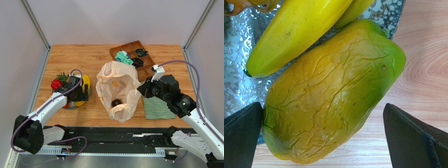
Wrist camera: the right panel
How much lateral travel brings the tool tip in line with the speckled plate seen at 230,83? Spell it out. Left by eight centimetres
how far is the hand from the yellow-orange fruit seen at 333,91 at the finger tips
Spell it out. Three centimetres
